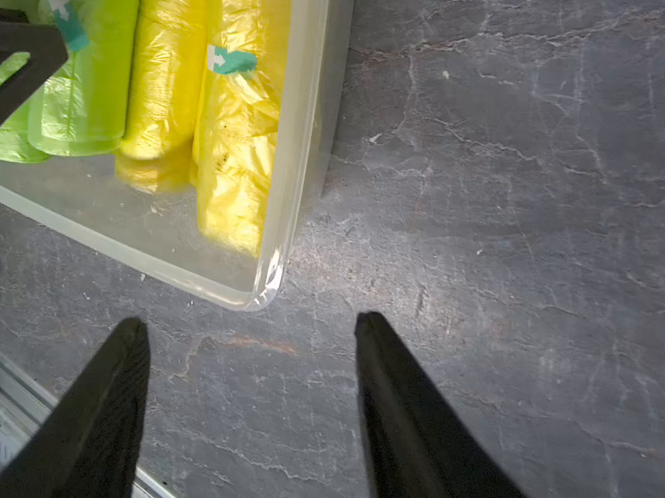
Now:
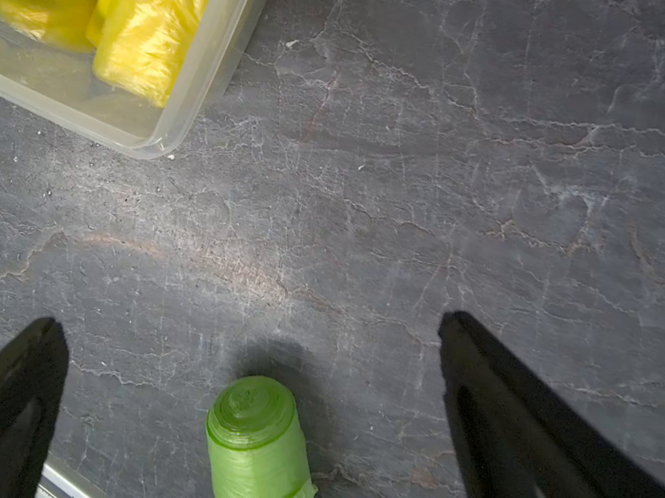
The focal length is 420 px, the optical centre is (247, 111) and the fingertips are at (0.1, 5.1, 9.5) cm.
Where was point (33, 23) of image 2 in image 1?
[147, 180]
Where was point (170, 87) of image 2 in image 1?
[260, 241]
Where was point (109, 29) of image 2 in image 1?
[202, 189]
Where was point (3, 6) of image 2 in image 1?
[123, 172]
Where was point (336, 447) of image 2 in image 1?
out of view
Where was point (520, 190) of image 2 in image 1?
out of view
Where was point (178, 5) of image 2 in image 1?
[250, 172]
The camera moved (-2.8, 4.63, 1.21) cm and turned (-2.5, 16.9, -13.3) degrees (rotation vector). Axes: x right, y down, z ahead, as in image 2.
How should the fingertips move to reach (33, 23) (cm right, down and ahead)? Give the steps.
Match in image 1: (147, 180)
Lens distortion: small, but non-square pixels can throw off triangulation
Depth ≈ 21.0 cm
Right of the camera ≈ -10.7 cm
Down from the camera ≈ -4.1 cm
Offset = (right, down, depth) - fingertips = (-10.7, -4.1, 21.0) - (0.1, 5.1, 9.5) = (-10.8, -9.2, 11.5) cm
Between the fingers? no
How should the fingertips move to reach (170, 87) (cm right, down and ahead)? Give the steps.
Match in image 1: (260, 241)
Lens distortion: small, but non-square pixels can throw off triangulation
Depth ≈ 16.1 cm
Right of the camera = (x - centre x) × depth / focal length = (170 - 247) × 16.1 / 420 = -3.0 cm
Down from the camera = (y - centre y) × depth / focal length = (87 - 111) × 16.1 / 420 = -0.9 cm
Offset = (right, down, depth) - fingertips = (-3.0, -0.9, 16.1) - (0.1, 5.1, 9.5) = (-3.1, -6.0, 6.6) cm
Between the fingers? no
